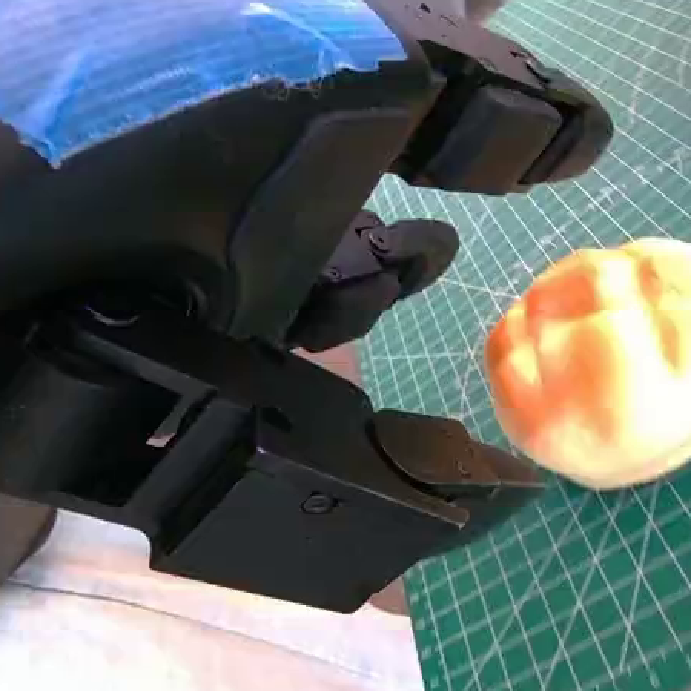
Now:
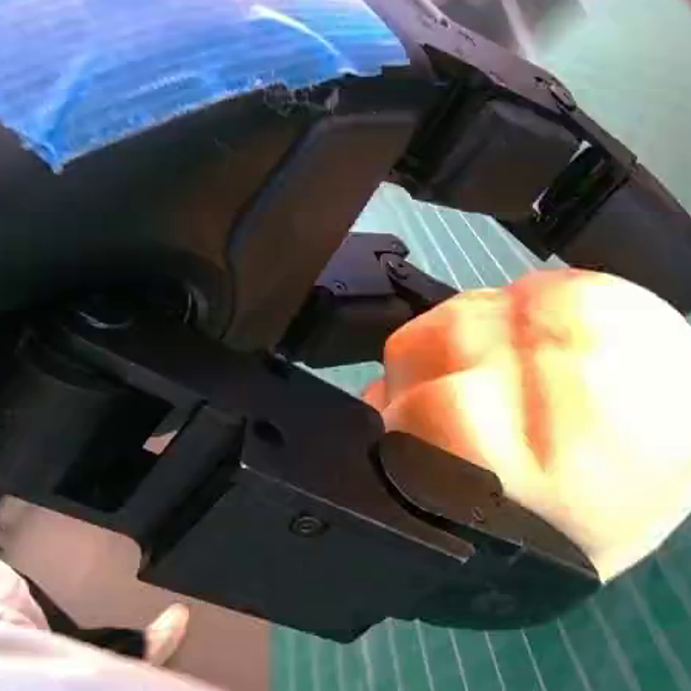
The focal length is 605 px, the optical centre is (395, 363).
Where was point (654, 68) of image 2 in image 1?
out of view
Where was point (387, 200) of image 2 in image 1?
hidden
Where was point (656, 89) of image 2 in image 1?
out of view
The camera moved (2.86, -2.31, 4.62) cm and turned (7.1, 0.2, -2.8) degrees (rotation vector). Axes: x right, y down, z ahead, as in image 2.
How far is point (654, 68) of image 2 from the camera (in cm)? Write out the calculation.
Match in image 1: out of view, so can't triangulate
Depth by eye: about 28.9 cm
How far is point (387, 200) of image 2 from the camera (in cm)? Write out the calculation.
Match in image 1: hidden, so can't triangulate
Depth by eye: about 40.8 cm
